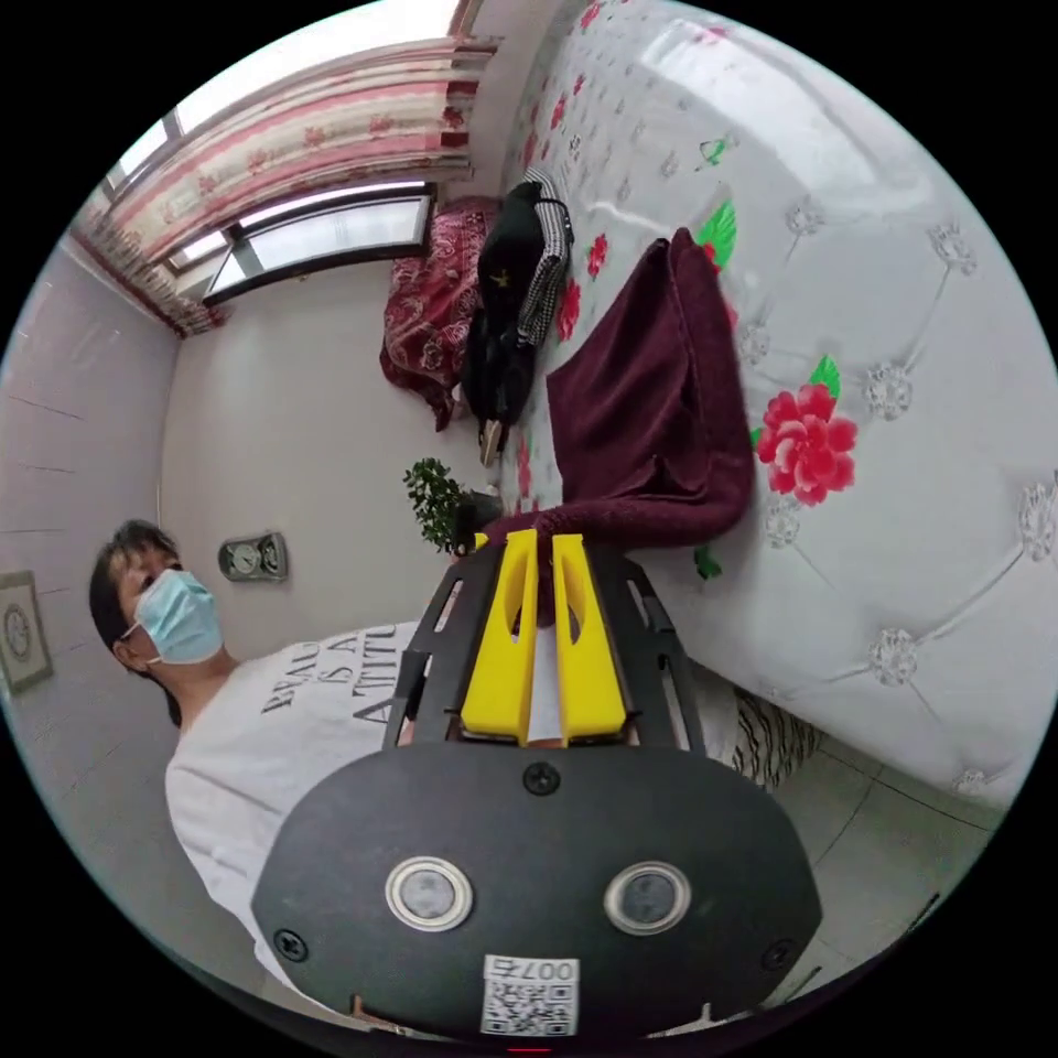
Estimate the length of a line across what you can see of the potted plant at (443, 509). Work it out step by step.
Physical size ≈ 30.0 cm
Opposite edges: (424, 539), (459, 485)
Size in the image = sqrt((459 - 424)^2 + (539 - 485)^2) = 64 px
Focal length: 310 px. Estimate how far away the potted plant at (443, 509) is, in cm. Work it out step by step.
Distance = focal length * physical size / size in the image = 310 * 30.0 / 64 = 145.3 cm
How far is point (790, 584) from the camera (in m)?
0.18
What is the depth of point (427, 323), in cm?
125.9
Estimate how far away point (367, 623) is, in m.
1.76
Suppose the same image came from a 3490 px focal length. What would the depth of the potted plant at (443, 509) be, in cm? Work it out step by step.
Distance = focal length * physical size / size in the image = 3490 * 30.0 / 64 = 1635.9 cm
